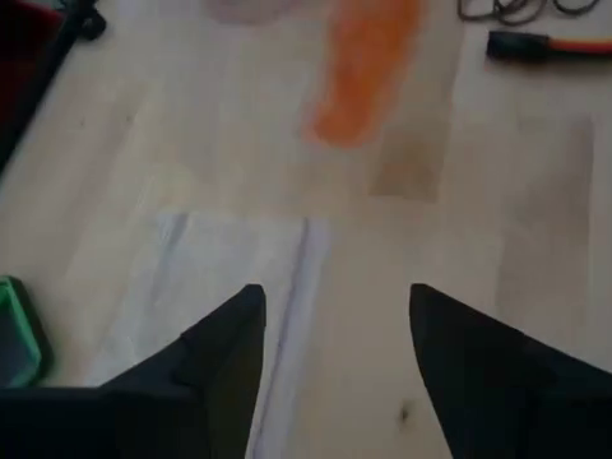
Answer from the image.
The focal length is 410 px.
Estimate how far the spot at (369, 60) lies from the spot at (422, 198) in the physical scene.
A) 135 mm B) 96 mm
A
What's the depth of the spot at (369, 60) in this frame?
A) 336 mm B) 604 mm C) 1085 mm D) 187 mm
A
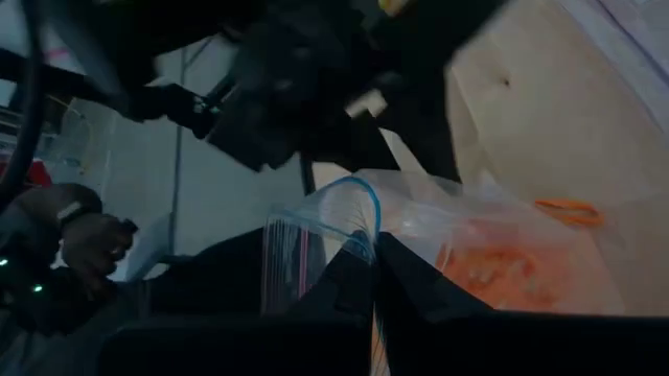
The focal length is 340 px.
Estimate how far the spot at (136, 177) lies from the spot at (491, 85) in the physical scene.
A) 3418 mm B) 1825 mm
A
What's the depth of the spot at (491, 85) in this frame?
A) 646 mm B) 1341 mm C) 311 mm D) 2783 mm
C
